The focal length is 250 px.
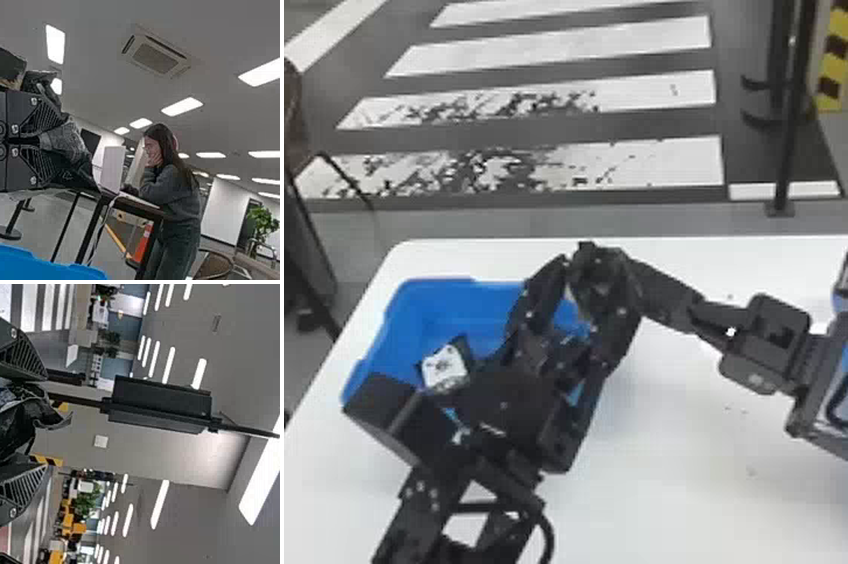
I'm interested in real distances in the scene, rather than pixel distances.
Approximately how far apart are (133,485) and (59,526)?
3.274m

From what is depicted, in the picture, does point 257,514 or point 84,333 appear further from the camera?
point 84,333

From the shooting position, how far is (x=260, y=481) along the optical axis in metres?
2.365

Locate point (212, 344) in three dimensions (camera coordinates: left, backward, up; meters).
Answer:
(-1.161, -4.081, 1.282)

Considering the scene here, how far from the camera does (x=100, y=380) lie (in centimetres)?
1025.0

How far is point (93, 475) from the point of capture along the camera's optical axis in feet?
28.304

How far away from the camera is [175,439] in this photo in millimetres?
2629

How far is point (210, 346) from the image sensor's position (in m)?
4.166

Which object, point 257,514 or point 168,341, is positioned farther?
point 168,341

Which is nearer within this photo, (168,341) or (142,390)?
(142,390)

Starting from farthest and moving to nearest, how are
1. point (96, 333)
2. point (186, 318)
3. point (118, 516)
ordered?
point (118, 516) → point (96, 333) → point (186, 318)

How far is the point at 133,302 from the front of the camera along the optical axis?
9848 millimetres

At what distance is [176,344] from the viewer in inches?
243.41

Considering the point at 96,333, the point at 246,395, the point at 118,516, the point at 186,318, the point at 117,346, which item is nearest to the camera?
the point at 246,395

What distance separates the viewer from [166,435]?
2.601 meters

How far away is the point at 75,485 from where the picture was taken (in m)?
8.593

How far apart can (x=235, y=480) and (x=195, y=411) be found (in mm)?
1416

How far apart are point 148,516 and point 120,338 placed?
7110mm

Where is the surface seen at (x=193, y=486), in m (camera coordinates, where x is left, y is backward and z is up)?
(-0.800, -3.871, -0.948)

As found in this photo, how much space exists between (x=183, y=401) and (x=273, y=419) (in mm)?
1119

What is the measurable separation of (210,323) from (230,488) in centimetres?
287.6

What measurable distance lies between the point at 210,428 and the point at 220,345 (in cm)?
244.2

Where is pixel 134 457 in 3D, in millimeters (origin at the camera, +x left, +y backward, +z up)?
(58, -2639, -347)
